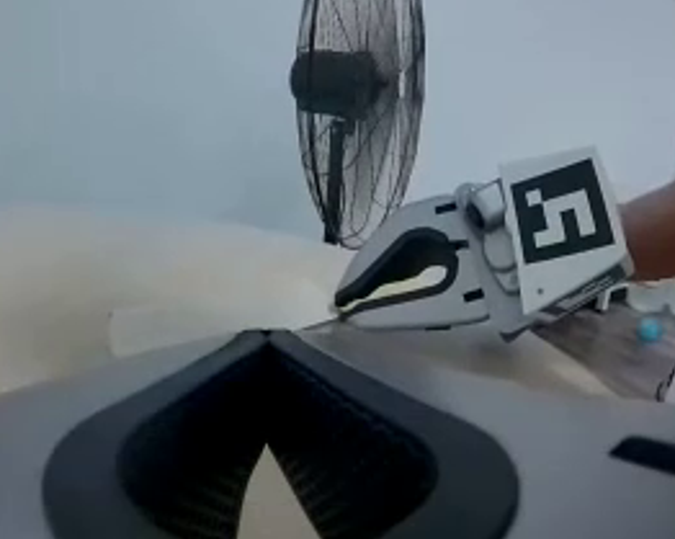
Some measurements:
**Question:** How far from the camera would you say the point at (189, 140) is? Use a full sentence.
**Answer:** The distance from the camera to the point at (189, 140) comes out to 133.9 cm.

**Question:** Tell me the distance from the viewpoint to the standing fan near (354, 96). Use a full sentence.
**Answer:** Relative to the camera, the standing fan near (354, 96) sits at a depth of 89.1 cm.

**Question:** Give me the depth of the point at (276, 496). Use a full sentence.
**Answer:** The depth of the point at (276, 496) is 19.9 cm.

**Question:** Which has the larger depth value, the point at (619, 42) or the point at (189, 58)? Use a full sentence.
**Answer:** Comparing the point at (619, 42) with the point at (189, 58), the object at greater depth is the point at (619, 42).

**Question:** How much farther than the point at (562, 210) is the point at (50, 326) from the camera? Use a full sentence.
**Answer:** Relative to the camera, the point at (50, 326) is deeper than the point at (562, 210) by 5.8 cm.

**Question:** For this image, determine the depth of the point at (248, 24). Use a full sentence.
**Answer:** The image puts the point at (248, 24) at a depth of 125.1 cm.

